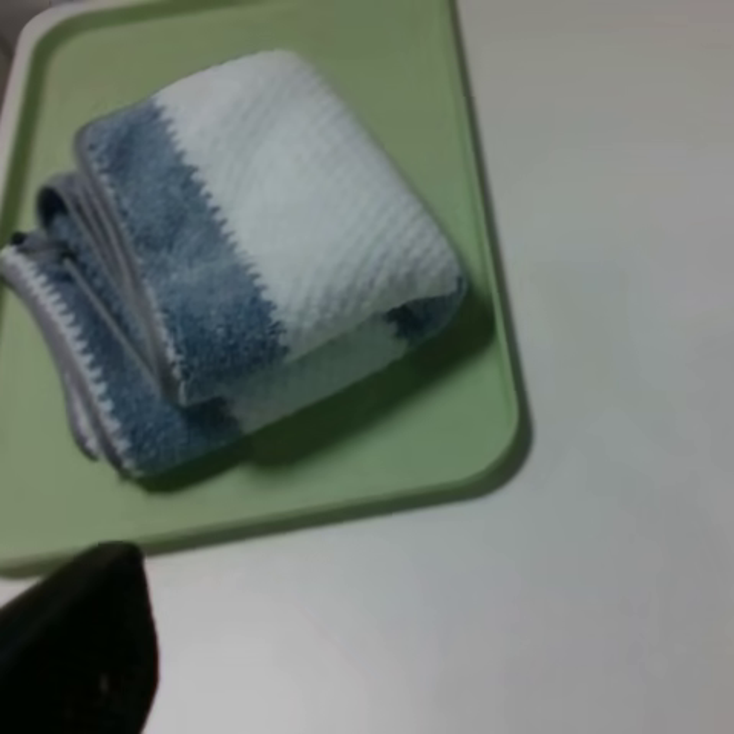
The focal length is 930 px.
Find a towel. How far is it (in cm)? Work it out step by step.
Location: (233, 258)
Edge pixels: (44, 337), (396, 171)
Size in the image = √((396 − 44)² + (337 − 171)²) = 389 px
True size ≈ 17.3 cm
Depth = focal length × true size / size in the image = 930 × 17.3 / 389 = 41.4 cm
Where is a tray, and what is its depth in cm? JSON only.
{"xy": [431, 431], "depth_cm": 42.1}
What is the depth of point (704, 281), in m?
0.458
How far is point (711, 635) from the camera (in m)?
0.362
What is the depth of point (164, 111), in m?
0.433
